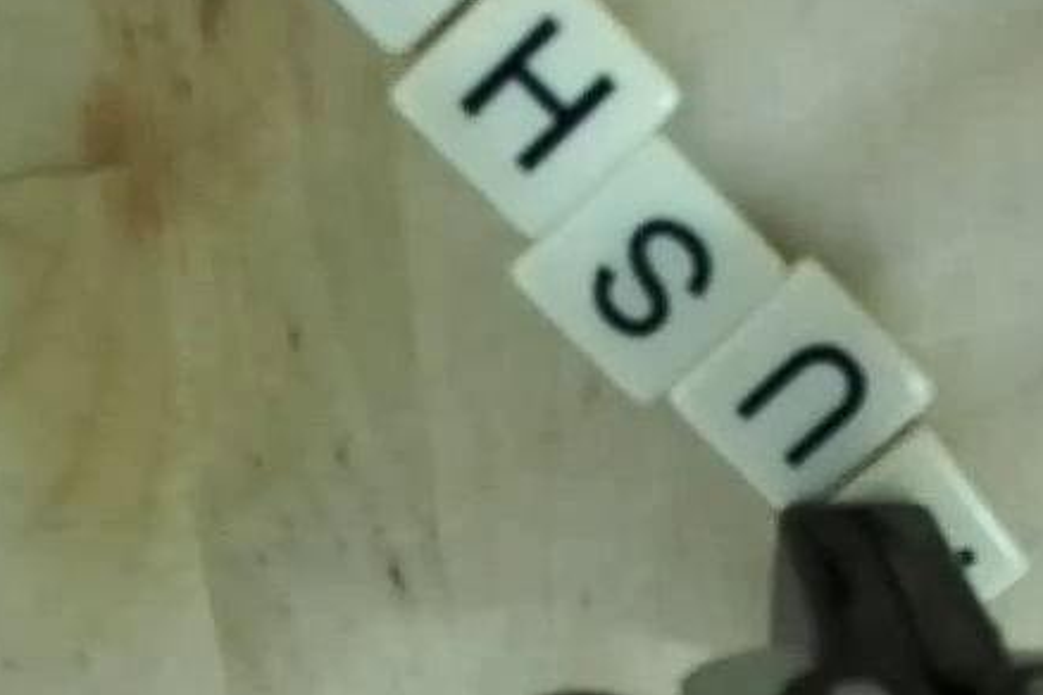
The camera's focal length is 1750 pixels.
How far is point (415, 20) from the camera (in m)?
0.149
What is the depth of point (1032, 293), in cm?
16.6
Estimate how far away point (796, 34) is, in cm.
15.6
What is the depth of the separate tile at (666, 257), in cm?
16.1
